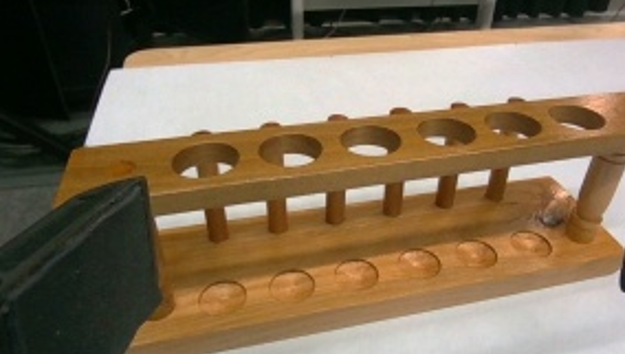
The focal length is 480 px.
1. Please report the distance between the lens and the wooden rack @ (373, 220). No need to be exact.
about 25 centimetres
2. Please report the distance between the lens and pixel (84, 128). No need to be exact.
about 149 centimetres
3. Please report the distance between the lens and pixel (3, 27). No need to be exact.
about 130 centimetres
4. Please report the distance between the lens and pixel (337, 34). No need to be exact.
about 216 centimetres
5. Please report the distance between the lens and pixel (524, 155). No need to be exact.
about 18 centimetres
